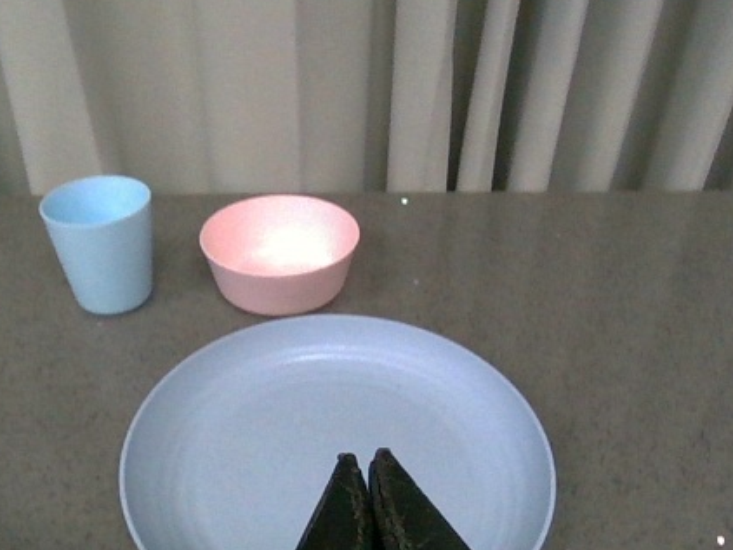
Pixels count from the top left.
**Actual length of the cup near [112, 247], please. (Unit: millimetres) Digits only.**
101

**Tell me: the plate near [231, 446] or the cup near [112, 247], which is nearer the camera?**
plate

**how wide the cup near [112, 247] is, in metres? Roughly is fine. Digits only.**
0.06

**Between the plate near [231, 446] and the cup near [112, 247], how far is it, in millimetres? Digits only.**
168

